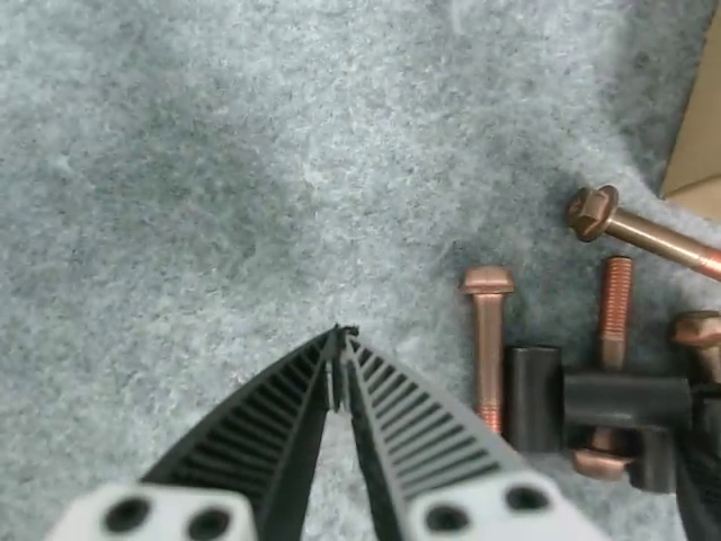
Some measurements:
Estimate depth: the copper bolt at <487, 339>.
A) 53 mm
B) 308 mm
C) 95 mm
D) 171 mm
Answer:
D
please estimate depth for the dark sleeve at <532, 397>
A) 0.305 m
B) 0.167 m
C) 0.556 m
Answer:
B
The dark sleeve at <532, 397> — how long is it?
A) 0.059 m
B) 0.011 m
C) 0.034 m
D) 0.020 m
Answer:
C
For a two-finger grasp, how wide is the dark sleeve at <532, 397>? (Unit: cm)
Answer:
1.9 cm
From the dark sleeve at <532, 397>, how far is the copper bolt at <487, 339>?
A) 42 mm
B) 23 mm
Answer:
B
